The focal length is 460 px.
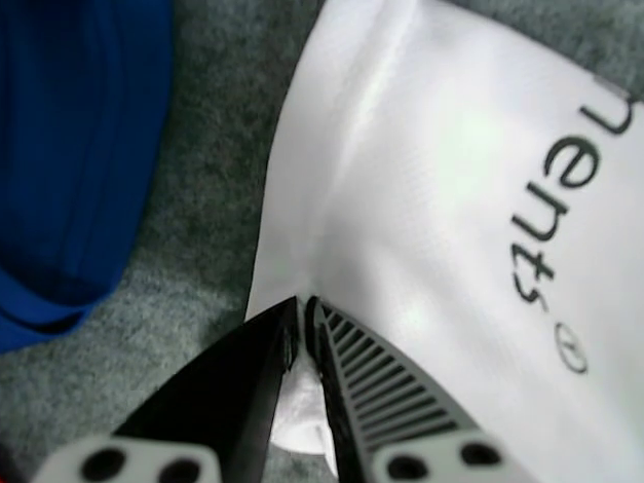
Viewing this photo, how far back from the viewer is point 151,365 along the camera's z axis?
13.0cm

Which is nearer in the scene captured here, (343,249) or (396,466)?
(396,466)

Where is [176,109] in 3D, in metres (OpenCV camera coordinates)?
(-0.037, -0.033, 0.118)

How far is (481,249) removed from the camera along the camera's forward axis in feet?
0.399

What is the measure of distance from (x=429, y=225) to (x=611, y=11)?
68 millimetres

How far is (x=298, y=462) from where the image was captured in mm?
134

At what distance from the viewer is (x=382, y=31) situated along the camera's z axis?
0.112 meters

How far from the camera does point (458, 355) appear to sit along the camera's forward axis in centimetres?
12.6

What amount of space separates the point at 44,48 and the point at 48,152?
0.024 m

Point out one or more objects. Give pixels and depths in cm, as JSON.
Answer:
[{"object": "white shirt", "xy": [447, 181], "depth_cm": 11.8}, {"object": "blue shirt", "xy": [67, 150], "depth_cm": 11.5}]

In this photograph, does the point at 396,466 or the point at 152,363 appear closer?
the point at 396,466

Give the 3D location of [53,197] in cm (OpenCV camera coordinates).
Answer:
(-6.7, -1.1, 11.7)

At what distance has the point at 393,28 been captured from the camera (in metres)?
0.112

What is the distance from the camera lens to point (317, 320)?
0.114 m

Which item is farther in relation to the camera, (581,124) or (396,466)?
(581,124)

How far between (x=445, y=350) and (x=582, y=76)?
0.255 feet

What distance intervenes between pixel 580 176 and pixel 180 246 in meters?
0.105

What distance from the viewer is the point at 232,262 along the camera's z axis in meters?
0.124
